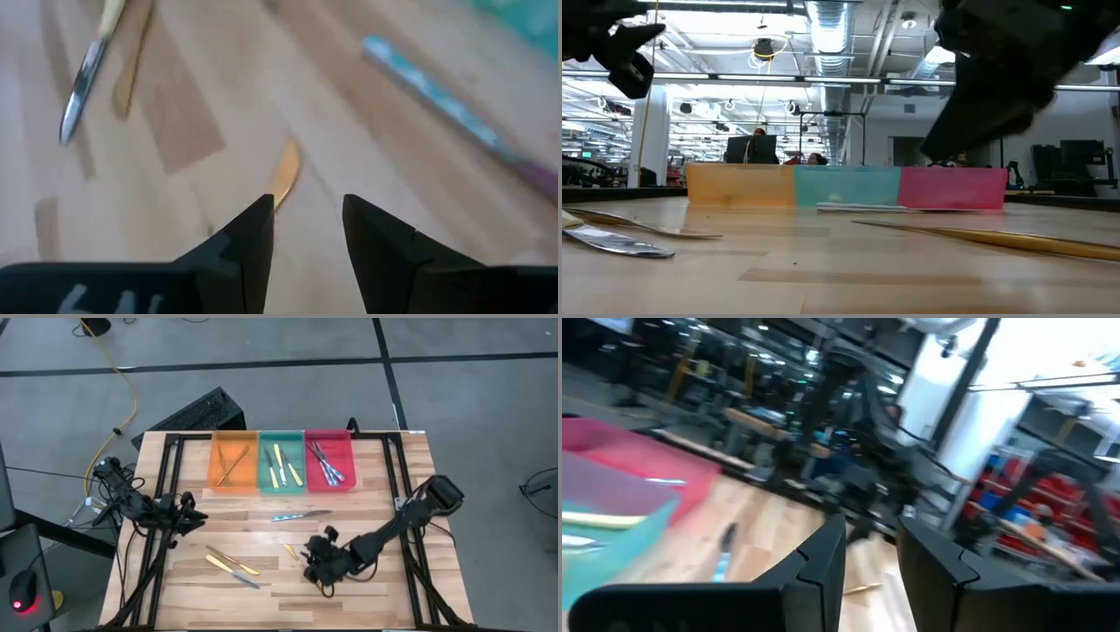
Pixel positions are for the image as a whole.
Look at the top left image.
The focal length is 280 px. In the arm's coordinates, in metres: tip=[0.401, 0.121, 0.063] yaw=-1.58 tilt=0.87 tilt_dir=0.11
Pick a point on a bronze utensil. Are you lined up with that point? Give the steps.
Bronze utensil: pixel (283, 171)
Going straight down, the gripper lands at: (316, 247)
Offset right in the image ≈ -0.020 m
Offset up in the image ≈ 0.052 m
Image right, in the arm's axes = (cos(yaw), sin(yaw)) = (cos(-1.58), sin(-1.58)) = (-0.009, -1.000)
Image up, in the arm's axes = (-sin(yaw), cos(yaw)) = (1.000, -0.009)
Move = offset right × image right + offset up × image up = -0.020 × (-0.009, -1.000) + 0.052 × (1.000, -0.009) = (0.052, 0.020) m
New position = tip + move = (0.401, 0.121) + (0.052, 0.020) = (0.453, 0.141) m
Distance to move = √(0.052² + 0.020²) = 0.056 m
Lined up (within 0.02 m)? 0.056 ≥ 0.02, so no
